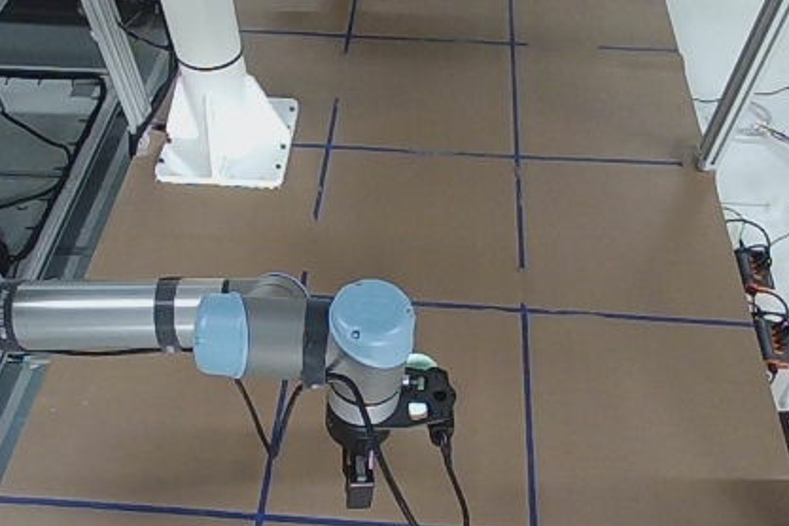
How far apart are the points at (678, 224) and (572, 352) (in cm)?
38.7
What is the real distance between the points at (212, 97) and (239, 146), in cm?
12.6
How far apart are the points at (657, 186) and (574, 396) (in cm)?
54.2
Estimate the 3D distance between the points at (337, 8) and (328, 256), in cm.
83.1
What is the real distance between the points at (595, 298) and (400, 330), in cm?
75.0
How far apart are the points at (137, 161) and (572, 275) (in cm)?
91.0
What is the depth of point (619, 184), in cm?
142.0
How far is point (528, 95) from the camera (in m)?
1.588
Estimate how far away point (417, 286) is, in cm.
126.7
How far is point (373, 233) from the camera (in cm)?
134.5
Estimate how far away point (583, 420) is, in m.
1.118
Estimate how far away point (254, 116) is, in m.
1.408
